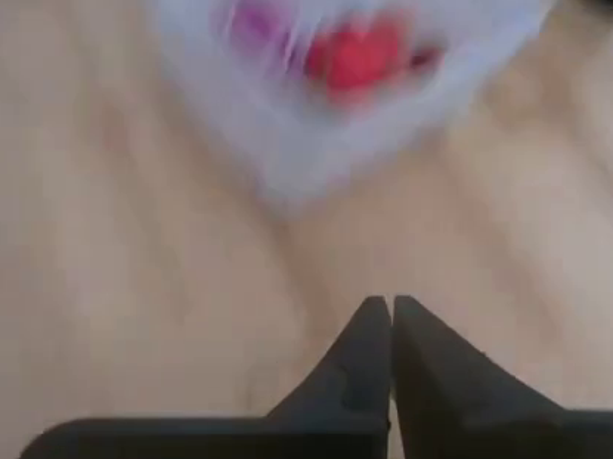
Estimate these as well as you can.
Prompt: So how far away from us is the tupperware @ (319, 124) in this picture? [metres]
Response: Approx. 0.209 metres

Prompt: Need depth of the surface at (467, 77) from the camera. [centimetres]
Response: Approx. 27.9 centimetres

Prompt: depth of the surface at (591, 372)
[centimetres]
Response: Approx. 25.3 centimetres

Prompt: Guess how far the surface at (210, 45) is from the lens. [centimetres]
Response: Approx. 21.4 centimetres

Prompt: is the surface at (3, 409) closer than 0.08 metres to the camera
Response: Nope

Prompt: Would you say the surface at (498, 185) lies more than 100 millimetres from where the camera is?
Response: Yep

